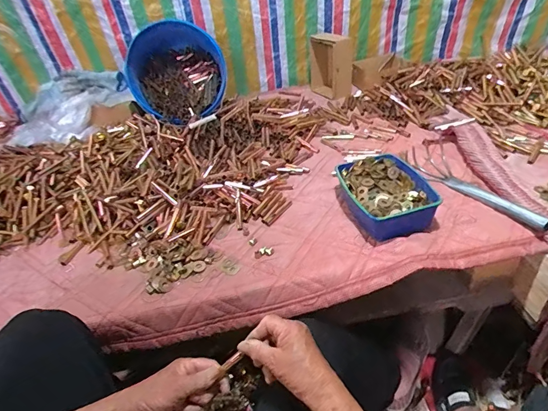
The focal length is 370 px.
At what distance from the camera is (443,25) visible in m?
1.32

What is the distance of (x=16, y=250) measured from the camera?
0.76 meters

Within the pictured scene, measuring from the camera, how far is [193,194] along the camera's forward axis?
79.0 centimetres

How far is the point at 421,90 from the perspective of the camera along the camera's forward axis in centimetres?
112.8

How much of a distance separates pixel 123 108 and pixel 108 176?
0.41m

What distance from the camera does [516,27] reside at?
135.4cm

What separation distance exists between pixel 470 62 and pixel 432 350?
87.4 centimetres

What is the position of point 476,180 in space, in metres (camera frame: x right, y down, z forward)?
(0.434, -0.054, 0.780)

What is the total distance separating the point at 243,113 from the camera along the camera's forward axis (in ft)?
3.56

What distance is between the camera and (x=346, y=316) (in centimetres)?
70.0

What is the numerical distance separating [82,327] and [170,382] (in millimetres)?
217

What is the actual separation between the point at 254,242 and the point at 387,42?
1.02 m

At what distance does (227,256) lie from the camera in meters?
0.69

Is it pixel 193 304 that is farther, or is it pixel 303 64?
pixel 303 64

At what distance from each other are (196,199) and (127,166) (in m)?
0.22

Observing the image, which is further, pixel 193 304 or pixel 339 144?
pixel 339 144

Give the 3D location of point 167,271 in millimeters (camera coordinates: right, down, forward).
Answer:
(-186, 116, 662)

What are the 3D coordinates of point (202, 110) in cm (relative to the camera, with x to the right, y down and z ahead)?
(-20.2, -26.9, 106.3)

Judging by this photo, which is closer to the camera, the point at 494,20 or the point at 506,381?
the point at 506,381

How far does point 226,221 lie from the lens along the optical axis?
0.76 m

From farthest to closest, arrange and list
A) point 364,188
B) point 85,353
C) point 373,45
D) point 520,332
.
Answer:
point 373,45 → point 520,332 → point 364,188 → point 85,353

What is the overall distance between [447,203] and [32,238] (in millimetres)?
836

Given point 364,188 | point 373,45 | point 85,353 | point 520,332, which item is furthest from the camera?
point 373,45
